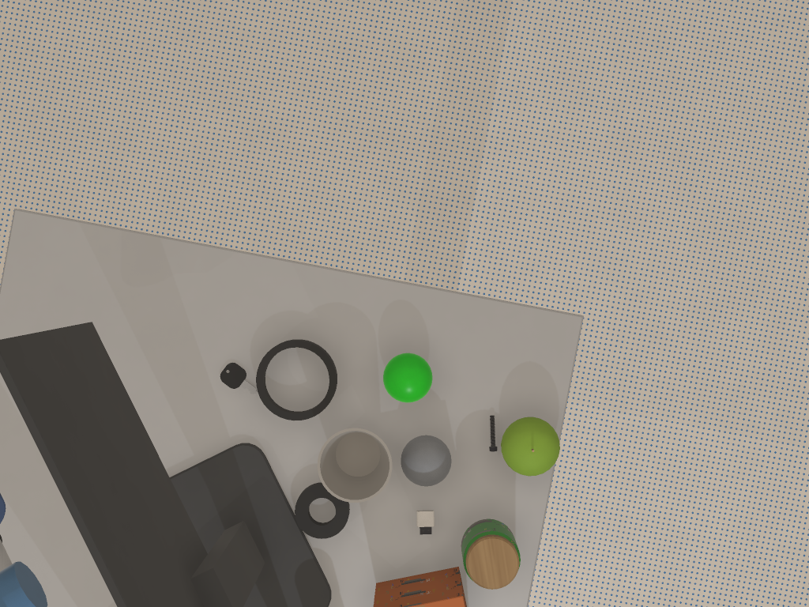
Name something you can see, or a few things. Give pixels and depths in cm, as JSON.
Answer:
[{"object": "ball", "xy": [408, 378], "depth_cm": 171.4}, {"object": "key", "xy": [236, 378], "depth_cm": 176.9}]

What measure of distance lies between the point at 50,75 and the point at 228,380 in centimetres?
104.1

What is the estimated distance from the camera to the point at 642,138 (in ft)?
8.525

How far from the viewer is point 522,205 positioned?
8.541 feet

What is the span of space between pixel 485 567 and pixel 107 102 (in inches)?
50.21

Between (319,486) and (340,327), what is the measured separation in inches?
7.27

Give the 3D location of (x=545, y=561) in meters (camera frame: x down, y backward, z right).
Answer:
(0.443, -2.621, 0.242)

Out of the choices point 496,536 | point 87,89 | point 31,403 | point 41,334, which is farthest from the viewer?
point 87,89

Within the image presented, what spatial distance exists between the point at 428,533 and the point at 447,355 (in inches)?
8.20

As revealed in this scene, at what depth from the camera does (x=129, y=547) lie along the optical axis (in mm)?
1344

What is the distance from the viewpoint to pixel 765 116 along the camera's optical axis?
2.596 m

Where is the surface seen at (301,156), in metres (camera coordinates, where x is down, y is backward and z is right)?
(-0.250, -2.604, -0.176)

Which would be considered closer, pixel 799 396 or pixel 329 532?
pixel 329 532

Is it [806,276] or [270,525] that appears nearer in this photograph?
[270,525]

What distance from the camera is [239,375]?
69.64 inches

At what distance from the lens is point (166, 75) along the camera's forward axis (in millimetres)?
2602

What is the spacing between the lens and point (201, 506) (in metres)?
1.767

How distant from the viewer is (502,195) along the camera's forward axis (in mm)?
2603
